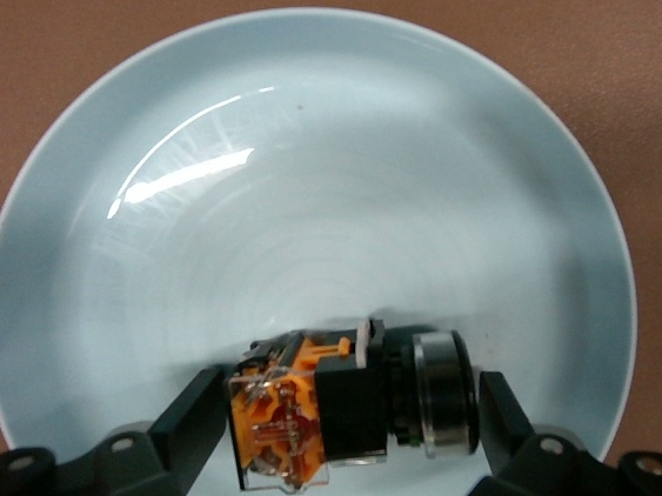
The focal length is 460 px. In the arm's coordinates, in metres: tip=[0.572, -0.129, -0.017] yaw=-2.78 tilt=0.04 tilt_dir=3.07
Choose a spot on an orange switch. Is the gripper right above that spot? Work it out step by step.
Orange switch: pixel (354, 410)
Spot straight below the gripper: (351, 398)
Offset right in the picture ≈ 0.002 m
Offset up in the picture ≈ 0.017 m (as if seen from straight overhead; perspective puts the point's pixel below the landing spot)
Picture right, in the arm's axes = (cos(yaw), sin(yaw)) = (cos(-2.78), sin(-2.78)) = (-0.935, -0.354)
Picture up, in the arm's axes = (-sin(yaw), cos(yaw)) = (0.354, -0.935)
Move = offset right * picture right + offset up * picture up = 0.002 * (-0.935, -0.354) + 0.017 * (0.354, -0.935) = (0.004, -0.017) m
Target = tip + move = (0.572, -0.129) + (0.004, -0.017) = (0.576, -0.146) m
Distance to move = sqrt(0.004^2 + (-0.017)^2) = 0.017 m
Lined up (within 0.02 m)? 0.017 < 0.02, so yes
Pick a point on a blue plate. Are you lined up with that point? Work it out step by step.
Blue plate: pixel (494, 151)
Spot straight below the gripper: (351, 398)
Offset right in the picture ≈ 0.046 m
Offset up in the picture ≈ 0.086 m
Picture right, in the arm's axes = (cos(yaw), sin(yaw)) = (cos(-2.78), sin(-2.78)) = (-0.935, -0.354)
Picture up, in the arm's axes = (-sin(yaw), cos(yaw)) = (0.354, -0.935)
Move = offset right * picture right + offset up * picture up = 0.046 * (-0.935, -0.354) + 0.086 * (0.354, -0.935) = (-0.013, -0.097) m
Target = tip + move = (0.572, -0.129) + (-0.013, -0.097) = (0.559, -0.226) m
Distance to move = sqrt((-0.013)^2 + (-0.097)^2) = 0.098 m
Lined up (within 0.02 m)? 0.098 >= 0.02, so no
